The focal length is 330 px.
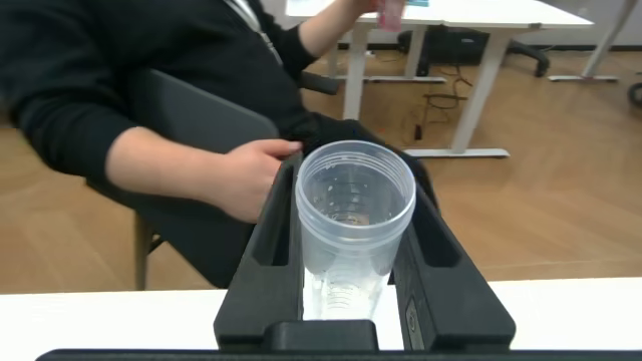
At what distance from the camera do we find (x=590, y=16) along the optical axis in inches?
111.90

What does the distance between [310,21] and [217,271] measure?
62.8 centimetres

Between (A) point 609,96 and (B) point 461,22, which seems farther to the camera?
(A) point 609,96

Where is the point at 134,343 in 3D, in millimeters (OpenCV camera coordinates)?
(-169, 154, 301)

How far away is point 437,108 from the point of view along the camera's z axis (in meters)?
2.132

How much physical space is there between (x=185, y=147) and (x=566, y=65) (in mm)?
3417

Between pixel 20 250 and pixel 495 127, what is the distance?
239.5cm

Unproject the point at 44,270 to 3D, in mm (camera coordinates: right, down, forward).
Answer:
(-956, 321, 1133)

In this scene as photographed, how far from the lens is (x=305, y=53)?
0.817 metres

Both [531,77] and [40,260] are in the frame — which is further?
[531,77]

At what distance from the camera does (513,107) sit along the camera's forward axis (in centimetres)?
215.5

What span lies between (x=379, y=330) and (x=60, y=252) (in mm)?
1341

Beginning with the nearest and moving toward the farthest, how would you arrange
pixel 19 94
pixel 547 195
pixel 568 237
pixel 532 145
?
1. pixel 19 94
2. pixel 568 237
3. pixel 547 195
4. pixel 532 145

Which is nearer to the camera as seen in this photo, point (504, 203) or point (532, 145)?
point (504, 203)

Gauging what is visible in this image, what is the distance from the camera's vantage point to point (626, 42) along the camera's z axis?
3.053 metres

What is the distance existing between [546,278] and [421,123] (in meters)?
1.086

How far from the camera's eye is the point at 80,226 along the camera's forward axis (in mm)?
1286

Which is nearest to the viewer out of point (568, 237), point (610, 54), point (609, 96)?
point (568, 237)

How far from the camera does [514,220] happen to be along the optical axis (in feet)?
4.585

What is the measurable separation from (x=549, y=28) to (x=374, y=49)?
184.7 cm

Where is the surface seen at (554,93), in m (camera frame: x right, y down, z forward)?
(1.735, -0.622, 2.325)

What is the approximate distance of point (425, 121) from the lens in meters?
2.007

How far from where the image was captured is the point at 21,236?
123.7cm
